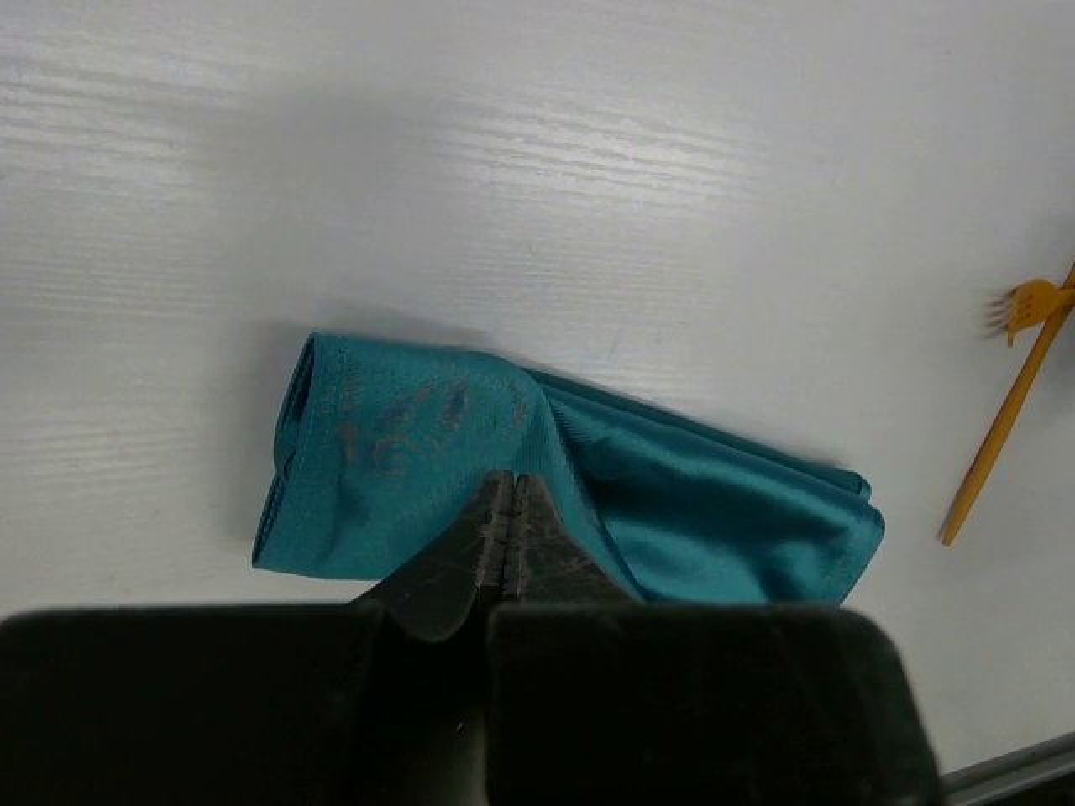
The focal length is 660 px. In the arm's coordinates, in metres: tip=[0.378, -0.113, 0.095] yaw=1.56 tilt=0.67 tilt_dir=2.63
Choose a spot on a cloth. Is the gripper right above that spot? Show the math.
Cloth: pixel (692, 512)
Spot straight below the gripper: (457, 412)
Offset right in the image ~ 0.094 m
Offset up in the image ~ -0.056 m
Image right, in the arm's axes = (cos(yaw), sin(yaw)) = (cos(1.56), sin(1.56)) = (0.011, 1.000)
Image up, in the arm's axes = (-sin(yaw), cos(yaw)) = (-1.000, 0.011)
Move = offset right * image right + offset up * image up = 0.094 * (0.011, 1.000) + (-0.056) * (-1.000, 0.011) = (0.057, 0.093) m
New position = tip + move = (0.378, -0.113) + (0.057, 0.093) = (0.435, -0.020) m
Length of the move = sqrt(0.057**2 + 0.093**2) = 0.109 m
Lined up (within 0.02 m)? 0.109 >= 0.02, so no
